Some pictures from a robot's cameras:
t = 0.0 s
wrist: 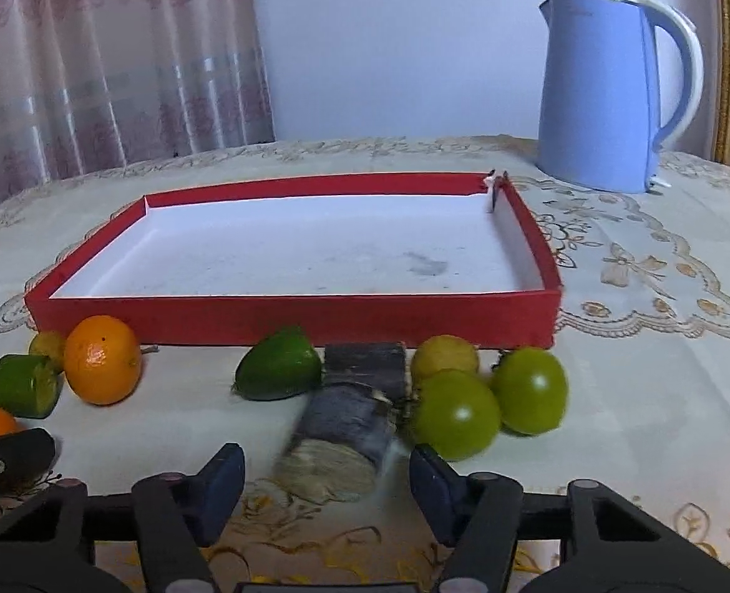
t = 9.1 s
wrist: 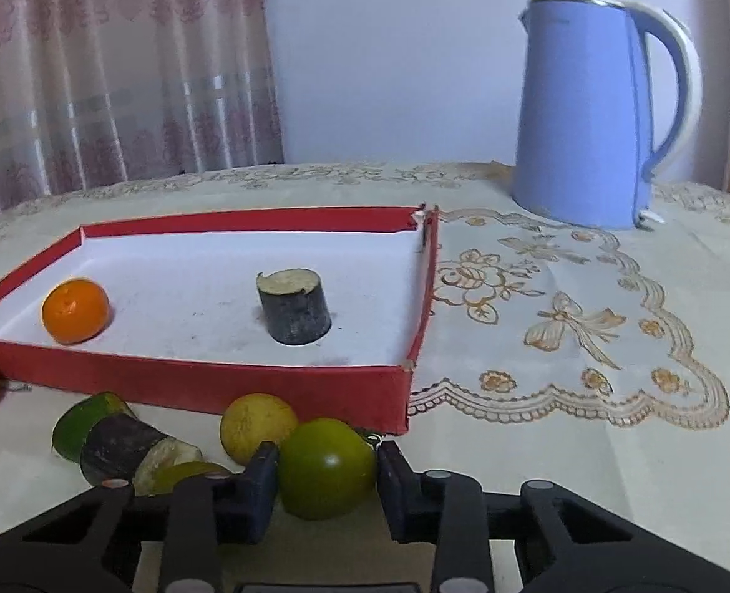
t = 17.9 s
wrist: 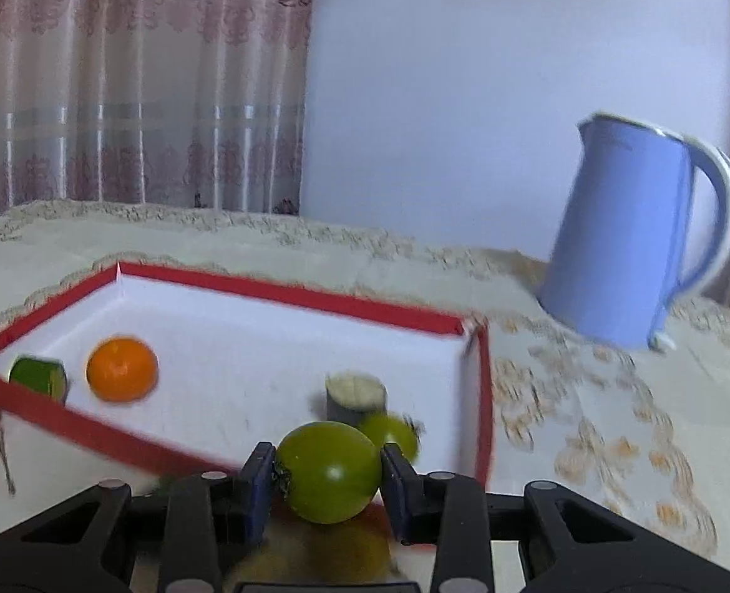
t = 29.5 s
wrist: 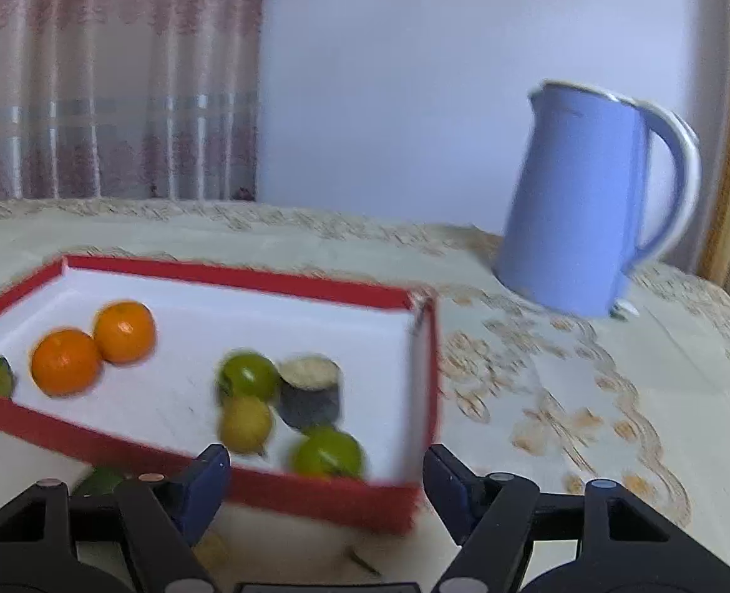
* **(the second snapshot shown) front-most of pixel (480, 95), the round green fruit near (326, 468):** round green fruit near (326, 468)
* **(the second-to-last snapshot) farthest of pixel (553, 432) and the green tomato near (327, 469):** pixel (553, 432)
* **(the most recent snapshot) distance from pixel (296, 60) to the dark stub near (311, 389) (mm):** 1217
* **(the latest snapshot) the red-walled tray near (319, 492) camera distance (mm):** 174
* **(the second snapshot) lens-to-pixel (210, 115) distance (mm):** 1221
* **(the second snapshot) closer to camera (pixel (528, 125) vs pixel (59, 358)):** pixel (59, 358)
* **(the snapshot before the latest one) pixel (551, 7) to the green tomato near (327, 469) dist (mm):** 1141
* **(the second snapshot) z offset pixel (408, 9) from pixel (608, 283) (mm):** 700
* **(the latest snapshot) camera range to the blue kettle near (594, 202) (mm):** 411
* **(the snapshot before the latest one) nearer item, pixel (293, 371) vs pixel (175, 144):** pixel (293, 371)
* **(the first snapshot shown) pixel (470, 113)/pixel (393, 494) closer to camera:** pixel (393, 494)
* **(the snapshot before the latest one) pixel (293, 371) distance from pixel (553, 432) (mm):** 183
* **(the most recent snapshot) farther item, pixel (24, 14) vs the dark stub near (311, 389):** pixel (24, 14)
